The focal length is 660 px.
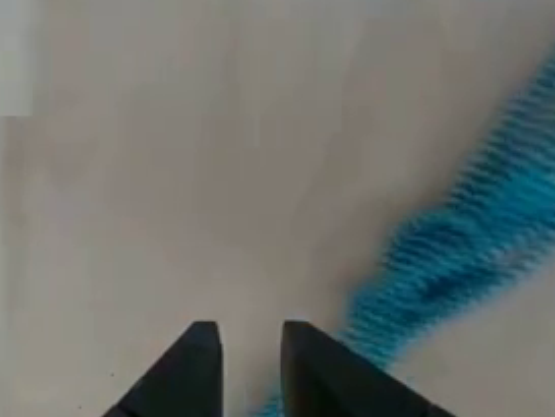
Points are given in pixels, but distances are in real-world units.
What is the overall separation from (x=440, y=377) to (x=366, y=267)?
36 millimetres

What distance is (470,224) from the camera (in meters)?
0.16

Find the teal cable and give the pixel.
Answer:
(505, 243)

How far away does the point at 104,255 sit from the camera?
162mm

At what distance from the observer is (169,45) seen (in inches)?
5.92

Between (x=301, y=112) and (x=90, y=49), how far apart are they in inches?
2.02

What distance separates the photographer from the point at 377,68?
155 millimetres

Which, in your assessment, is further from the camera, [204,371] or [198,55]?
[198,55]

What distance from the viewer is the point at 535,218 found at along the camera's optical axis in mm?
161

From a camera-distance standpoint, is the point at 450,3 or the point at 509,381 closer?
the point at 450,3

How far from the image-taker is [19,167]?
0.15 m

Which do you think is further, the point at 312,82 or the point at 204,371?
the point at 312,82

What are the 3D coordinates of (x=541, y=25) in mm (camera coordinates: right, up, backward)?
(57, 40, -155)

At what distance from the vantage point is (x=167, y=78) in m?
0.15

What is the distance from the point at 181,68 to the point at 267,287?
0.06 metres

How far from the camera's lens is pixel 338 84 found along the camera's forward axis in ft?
0.51

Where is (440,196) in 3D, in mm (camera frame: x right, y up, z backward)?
(38, 3, -163)
